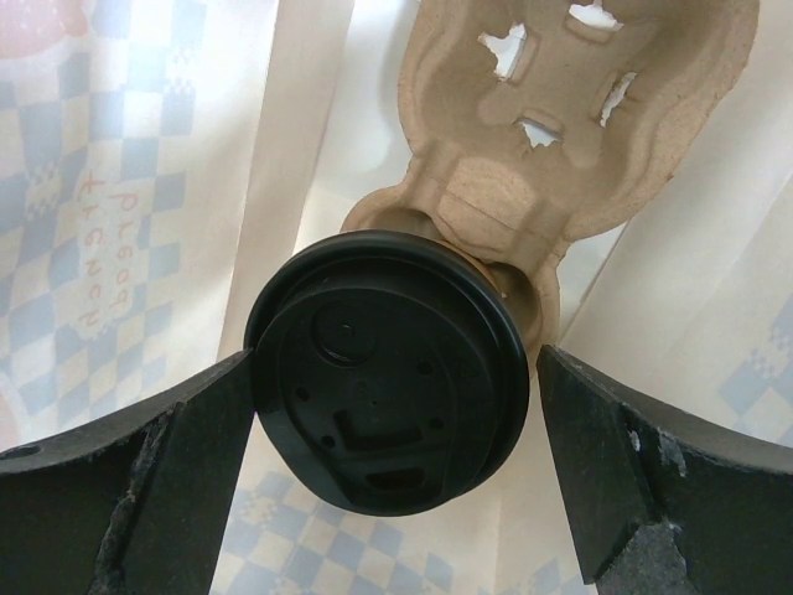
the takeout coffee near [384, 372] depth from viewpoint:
12.8 centimeters
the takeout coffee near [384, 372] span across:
7.8 centimeters
